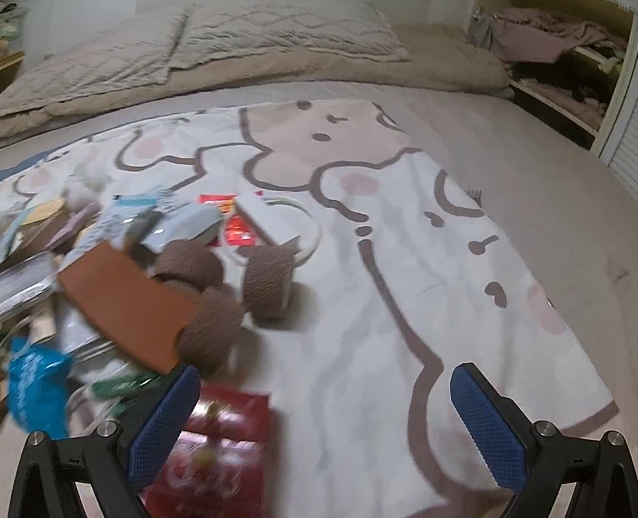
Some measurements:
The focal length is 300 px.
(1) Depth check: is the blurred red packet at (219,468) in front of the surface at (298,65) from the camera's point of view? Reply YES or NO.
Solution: YES
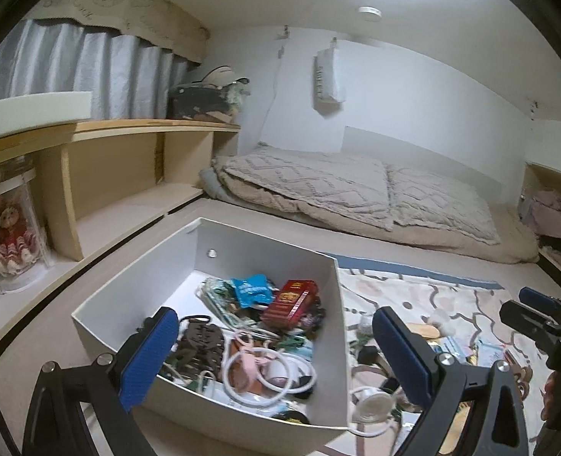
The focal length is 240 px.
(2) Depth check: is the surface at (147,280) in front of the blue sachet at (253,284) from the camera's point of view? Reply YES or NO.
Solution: YES
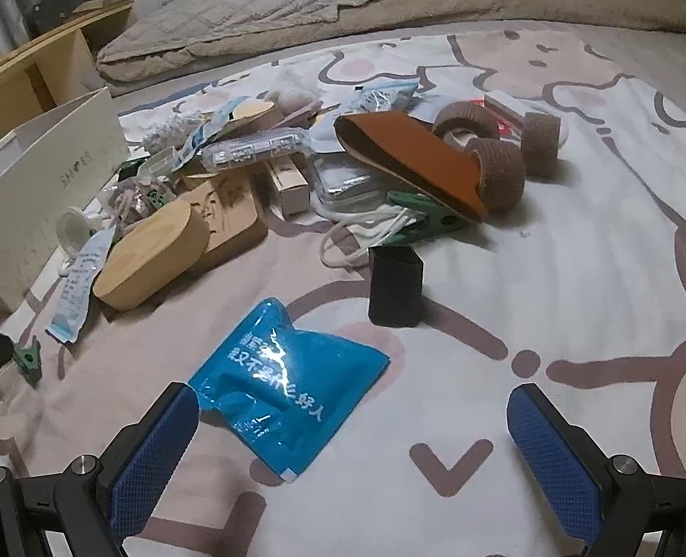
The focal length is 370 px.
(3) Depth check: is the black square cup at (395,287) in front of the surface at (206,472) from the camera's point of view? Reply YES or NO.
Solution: NO
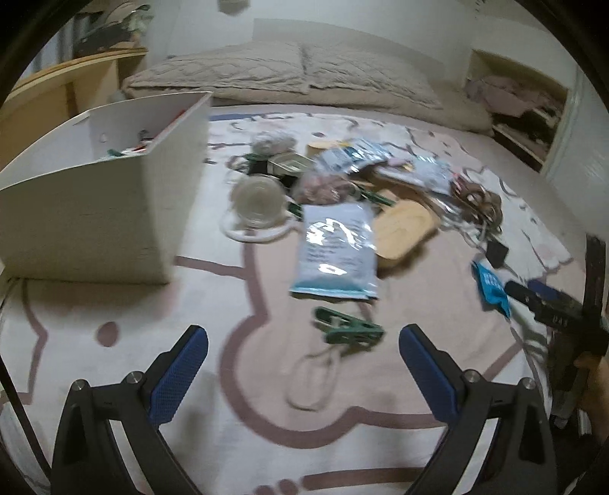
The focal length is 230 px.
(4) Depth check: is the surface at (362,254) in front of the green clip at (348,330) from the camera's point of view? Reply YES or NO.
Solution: NO
